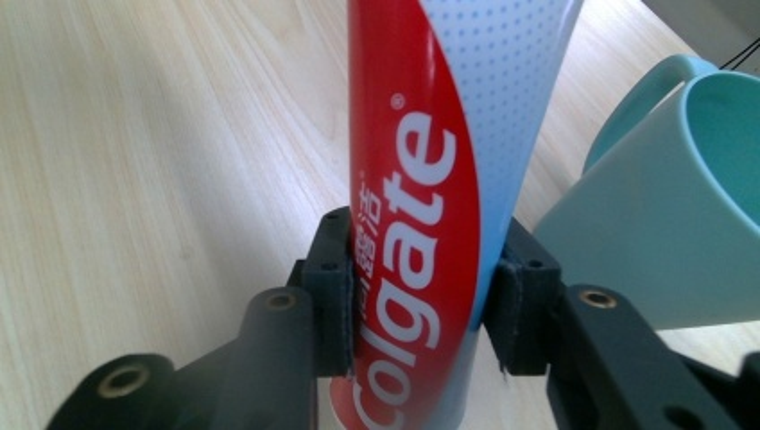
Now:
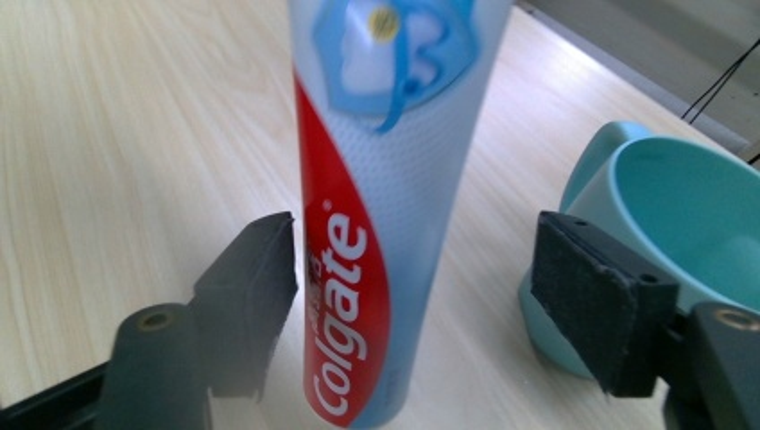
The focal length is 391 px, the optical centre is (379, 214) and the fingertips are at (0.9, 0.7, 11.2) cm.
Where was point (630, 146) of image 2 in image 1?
[700, 80]
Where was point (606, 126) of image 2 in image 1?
[665, 61]
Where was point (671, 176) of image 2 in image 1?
[731, 126]
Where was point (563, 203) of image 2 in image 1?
[592, 155]
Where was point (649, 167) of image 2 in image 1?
[711, 111]
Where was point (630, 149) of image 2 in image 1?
[700, 84]
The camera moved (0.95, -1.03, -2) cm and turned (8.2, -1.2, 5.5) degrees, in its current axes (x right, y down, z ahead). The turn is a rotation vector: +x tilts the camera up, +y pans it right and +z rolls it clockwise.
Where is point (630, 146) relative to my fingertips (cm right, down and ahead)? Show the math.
Match in image 1: (700, 80)
Lens distortion: small
With the camera's turn undone = (700, 80) rotated by (-8.2, 1.2, -5.5) degrees = (688, 109)
Parallax in x = 688 − 630 = 58 px
Pixels from centre = 688 − 379 = 309 px
Depth = (focal length × move right − pixels from centre × move ahead) / parallax = (391 × 0.95 − 309 × (-2)) / 58 = (371.45 − (-618)) / 58 = 989.45 / 58 = 17.1 cm
Right of the camera = (x − centre x) × depth / focal length = (630 − 379) × 17.1 / 391 = 11.0 cm
Down from the camera = (y − centre y) × depth / focal length = (146 − 214) × 17.1 / 391 = -3.0 cm
From the fingertips = (right, down, depth) − fingertips = (11.0, -3.0, 17.1) − (0.9, 0.7, 11.2) = (10.1, -3.7, 5.9) cm
Between the fingers? no
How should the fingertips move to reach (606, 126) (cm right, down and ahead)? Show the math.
Match in image 1: (665, 61)
Lens distortion: small
With the camera's turn undone = (665, 61) rotated by (-8.2, 1.2, -5.5) degrees = (650, 95)
Parallax in x = 650 − 606 = 44 px
Pixels from centre = 650 − 379 = 271 px
Depth = (focal length × move right − pixels from centre × move ahead) / parallax = (391 × 0.95 − 271 × (-2)) / 44 = (371.45 − (-542)) / 44 = 913.45 / 44 = 20.8 cm
Right of the camera = (x − centre x) × depth / focal length = (606 − 379) × 20.8 / 391 = 12.1 cm
Down from the camera = (y − centre y) × depth / focal length = (126 − 214) × 20.8 / 391 = -4.7 cm
From the fingertips = (right, down, depth) − fingertips = (12.1, -4.7, 20.8) − (0.9, 0.7, 11.2) = (11.2, -5.4, 9.6) cm
Between the fingers? no
